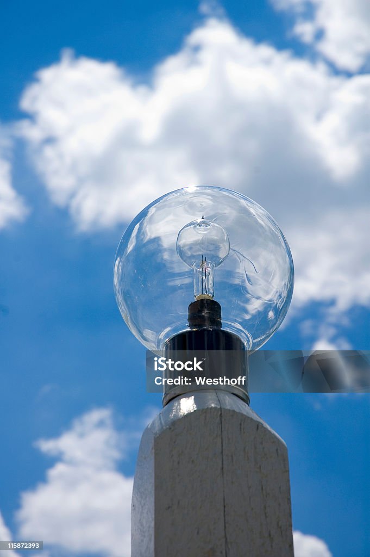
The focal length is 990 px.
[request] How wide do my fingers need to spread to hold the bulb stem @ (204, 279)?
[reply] 2.2 centimeters
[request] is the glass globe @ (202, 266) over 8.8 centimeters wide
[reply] yep
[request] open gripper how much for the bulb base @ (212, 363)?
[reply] 9.4 centimeters
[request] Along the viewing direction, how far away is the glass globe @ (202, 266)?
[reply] 113.8 centimeters
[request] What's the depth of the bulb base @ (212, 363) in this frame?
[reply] 105.3 centimeters
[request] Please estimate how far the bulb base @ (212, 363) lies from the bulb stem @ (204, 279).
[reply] 12.3 centimeters
